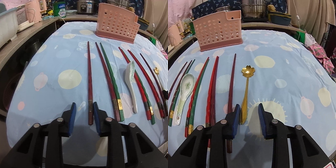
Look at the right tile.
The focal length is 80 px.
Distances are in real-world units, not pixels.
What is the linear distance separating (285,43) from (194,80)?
351mm

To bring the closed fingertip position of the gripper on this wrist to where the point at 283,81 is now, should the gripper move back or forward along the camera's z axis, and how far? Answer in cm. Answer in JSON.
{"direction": "forward", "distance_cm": 2.6}

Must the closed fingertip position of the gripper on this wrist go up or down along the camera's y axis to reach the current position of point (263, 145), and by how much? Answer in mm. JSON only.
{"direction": "down", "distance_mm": 42}

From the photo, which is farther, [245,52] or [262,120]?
[245,52]

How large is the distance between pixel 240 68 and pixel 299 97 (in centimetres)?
14.1

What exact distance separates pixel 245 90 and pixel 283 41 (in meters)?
0.31

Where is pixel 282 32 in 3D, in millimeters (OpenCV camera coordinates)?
(214, -354, 442)

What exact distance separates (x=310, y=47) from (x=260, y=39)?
0.71 meters

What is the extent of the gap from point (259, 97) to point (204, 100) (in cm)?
10.5

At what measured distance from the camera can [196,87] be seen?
0.482ft

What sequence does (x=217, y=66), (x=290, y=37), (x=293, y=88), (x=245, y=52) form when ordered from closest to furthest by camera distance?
(x=293, y=88), (x=217, y=66), (x=245, y=52), (x=290, y=37)

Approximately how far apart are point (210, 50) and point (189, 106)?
9.01 inches

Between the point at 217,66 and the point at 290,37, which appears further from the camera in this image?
the point at 290,37

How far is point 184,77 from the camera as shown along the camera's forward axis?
0.13m

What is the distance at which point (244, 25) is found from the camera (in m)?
0.53

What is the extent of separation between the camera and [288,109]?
11.8 cm

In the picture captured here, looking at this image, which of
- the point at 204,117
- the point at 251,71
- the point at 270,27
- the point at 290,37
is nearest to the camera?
the point at 204,117

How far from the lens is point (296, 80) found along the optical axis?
15.7cm

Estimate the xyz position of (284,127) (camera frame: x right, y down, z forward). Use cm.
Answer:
(3.2, 4.1, 6.4)

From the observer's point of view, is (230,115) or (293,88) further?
(293,88)

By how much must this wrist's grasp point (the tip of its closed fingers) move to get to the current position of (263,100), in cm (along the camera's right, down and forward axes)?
(2.2, -1.5, 0.4)

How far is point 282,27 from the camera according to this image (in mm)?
538

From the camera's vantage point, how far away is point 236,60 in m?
0.20

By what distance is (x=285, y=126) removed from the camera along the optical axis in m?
0.07

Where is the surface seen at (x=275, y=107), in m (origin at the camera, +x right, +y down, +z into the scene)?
(0.039, 0.037, 0.122)

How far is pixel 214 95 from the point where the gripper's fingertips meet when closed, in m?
0.07

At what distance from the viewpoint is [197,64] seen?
0.21m
